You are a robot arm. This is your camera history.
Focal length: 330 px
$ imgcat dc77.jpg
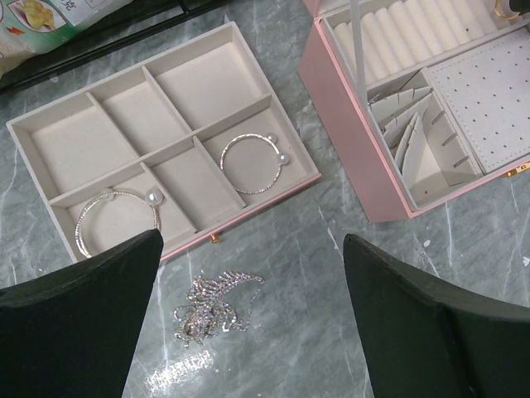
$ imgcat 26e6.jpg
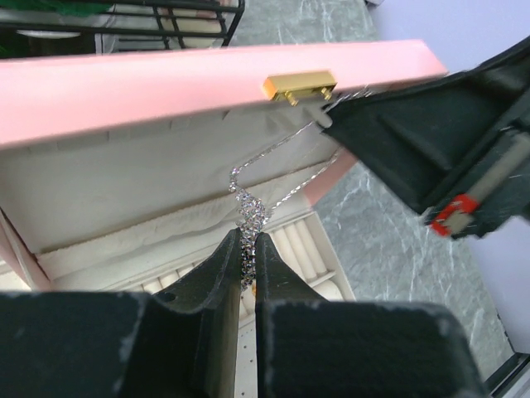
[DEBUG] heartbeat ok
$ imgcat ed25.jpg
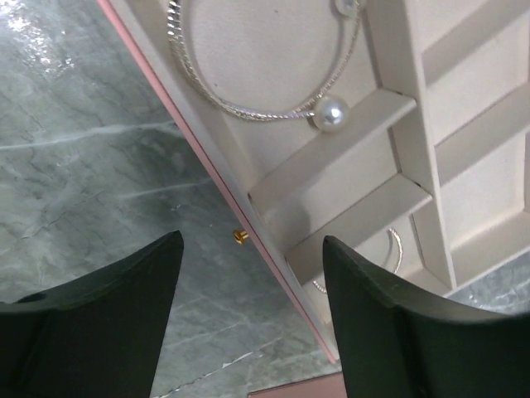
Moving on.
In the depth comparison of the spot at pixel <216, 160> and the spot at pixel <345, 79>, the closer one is the spot at pixel <216, 160>.
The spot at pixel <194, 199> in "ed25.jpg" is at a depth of 15.3 cm.
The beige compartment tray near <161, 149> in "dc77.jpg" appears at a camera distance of 28.1 cm.
